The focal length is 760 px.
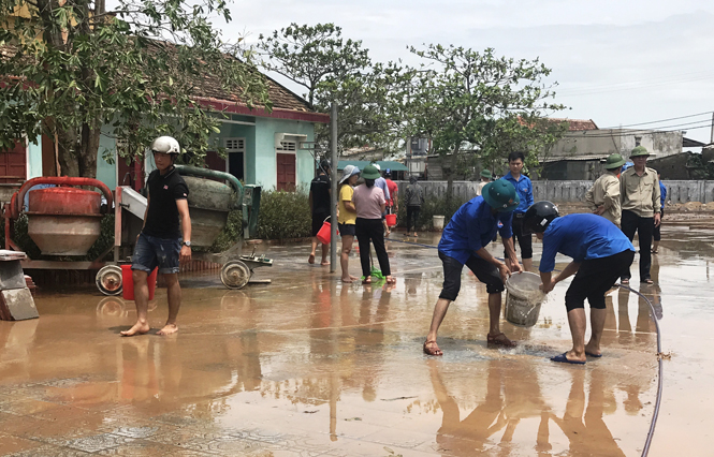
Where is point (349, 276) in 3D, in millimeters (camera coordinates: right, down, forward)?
(-110, 697, 11133)

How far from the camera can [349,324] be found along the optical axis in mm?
7836

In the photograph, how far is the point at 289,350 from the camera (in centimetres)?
662

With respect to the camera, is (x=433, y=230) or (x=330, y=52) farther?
(x=330, y=52)

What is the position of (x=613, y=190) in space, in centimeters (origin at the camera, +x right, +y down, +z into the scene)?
(334, -50, 995)

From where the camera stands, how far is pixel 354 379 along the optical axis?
18.6ft

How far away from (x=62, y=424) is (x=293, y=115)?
1565 centimetres

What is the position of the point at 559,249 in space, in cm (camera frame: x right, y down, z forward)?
(166, 17, 625)

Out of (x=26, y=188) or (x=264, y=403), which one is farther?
(x=26, y=188)

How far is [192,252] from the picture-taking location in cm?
992

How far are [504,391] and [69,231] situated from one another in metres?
6.03

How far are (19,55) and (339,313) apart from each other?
16.3 feet

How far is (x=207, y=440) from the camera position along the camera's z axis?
4293mm

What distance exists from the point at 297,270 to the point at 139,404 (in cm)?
735

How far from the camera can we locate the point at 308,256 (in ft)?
47.6

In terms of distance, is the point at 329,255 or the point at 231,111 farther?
the point at 231,111

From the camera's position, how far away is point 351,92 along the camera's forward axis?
30656 millimetres

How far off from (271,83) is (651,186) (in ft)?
42.7

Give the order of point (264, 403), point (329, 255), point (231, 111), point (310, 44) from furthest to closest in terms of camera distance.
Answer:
point (310, 44), point (231, 111), point (329, 255), point (264, 403)

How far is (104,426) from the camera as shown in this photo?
4535mm

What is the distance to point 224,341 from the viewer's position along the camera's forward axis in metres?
6.96

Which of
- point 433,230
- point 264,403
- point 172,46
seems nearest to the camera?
point 264,403

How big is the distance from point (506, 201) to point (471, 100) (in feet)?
62.3
